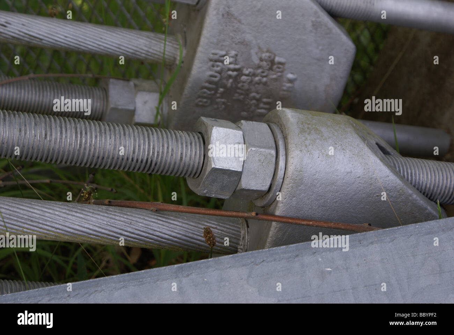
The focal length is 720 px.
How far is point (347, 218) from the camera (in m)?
0.832
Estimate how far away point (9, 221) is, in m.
0.803
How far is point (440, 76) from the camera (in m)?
1.125
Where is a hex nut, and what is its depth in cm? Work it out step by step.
Position in the image: (219, 158)
Endpoints: (216, 197), (221, 120)
Apparent size = sqrt((221 - 216)^2 + (197 - 120)^2) = 77 px
Physical size: about 8.8 cm
Distance from the camera = focal length * physical size / apparent size = 720 * 8.8 / 77 = 82.3 cm
